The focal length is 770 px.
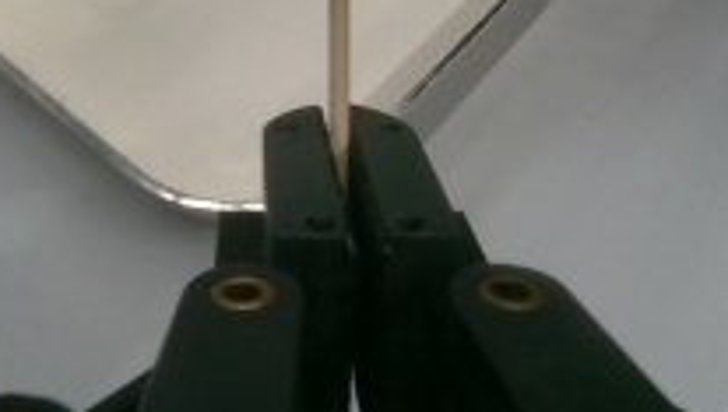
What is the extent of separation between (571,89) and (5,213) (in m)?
0.141

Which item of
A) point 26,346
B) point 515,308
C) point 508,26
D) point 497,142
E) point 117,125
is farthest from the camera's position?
point 508,26

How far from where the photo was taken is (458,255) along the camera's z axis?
0.248ft

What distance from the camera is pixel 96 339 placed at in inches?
5.69

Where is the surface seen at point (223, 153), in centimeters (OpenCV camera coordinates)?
(-3.2, -1.2, 17.0)

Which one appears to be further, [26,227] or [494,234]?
[494,234]

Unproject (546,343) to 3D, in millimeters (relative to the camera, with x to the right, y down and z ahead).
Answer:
(14, 11, 65)

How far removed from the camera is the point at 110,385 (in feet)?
0.464

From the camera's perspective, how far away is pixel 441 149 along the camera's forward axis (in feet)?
0.606

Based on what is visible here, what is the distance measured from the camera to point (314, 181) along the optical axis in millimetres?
84

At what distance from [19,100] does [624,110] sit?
14.9cm

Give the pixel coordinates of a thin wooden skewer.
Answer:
(342,36)

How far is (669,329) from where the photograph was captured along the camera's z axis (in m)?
0.174

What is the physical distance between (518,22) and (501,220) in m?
0.064

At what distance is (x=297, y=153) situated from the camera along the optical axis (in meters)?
0.088

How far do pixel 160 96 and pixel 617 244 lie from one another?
109mm

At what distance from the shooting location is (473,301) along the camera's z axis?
0.225 ft

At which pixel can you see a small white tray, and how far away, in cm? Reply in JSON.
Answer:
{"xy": [212, 58], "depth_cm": 18.1}

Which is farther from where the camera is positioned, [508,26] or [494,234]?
[508,26]
